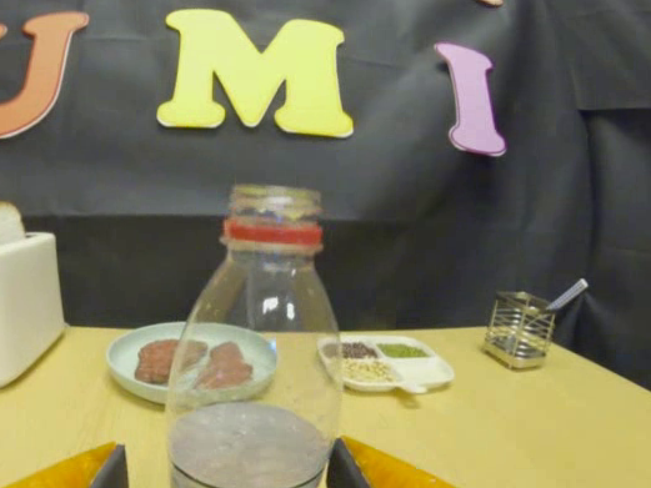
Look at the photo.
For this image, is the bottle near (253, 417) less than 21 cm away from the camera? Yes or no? yes
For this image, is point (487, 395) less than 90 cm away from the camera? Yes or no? yes
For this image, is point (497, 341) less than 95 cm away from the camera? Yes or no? yes
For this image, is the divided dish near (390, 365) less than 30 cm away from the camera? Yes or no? no
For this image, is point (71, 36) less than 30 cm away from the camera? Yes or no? no
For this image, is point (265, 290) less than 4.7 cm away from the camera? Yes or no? no
